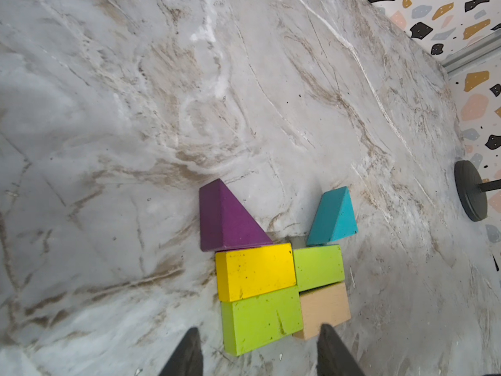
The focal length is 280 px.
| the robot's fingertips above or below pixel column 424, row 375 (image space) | Above |
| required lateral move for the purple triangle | Left |
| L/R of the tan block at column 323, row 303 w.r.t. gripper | Right |
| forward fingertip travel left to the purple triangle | 8.0 cm |
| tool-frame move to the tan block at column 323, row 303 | Right 5.2 cm, then down 10.0 cm, then forward 10.1 cm |
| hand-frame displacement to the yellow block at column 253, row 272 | Left 0.4 cm, then down 5.3 cm, then forward 8.5 cm |
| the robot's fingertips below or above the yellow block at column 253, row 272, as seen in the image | Below |
